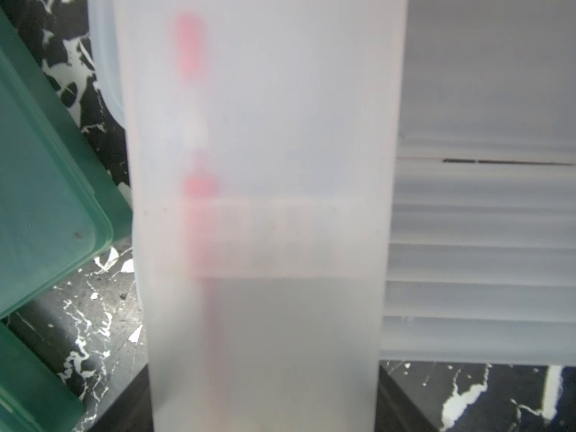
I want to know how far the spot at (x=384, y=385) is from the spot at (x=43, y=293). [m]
0.145 m
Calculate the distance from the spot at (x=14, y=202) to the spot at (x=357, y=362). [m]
0.120 m
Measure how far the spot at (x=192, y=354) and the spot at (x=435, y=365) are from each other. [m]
0.123 m
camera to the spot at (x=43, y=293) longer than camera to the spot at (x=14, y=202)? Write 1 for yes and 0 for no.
1
